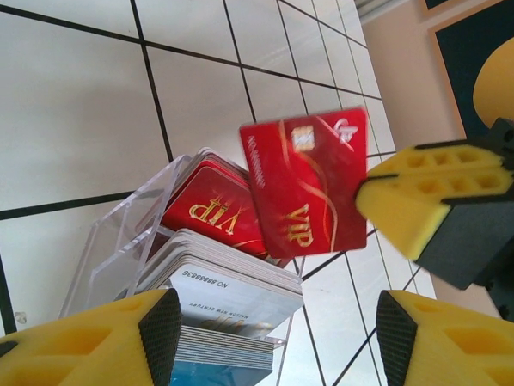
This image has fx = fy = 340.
* **the red VIP card seen at (x=306, y=162) offset above or below gripper aim (wrist camera):** up by 0.012 meters
* **the red VIP card seen at (x=306, y=162) side relative to gripper (left/right):** right
* **the red VIP card seen at (x=306, y=162) depth:** 0.153 meters
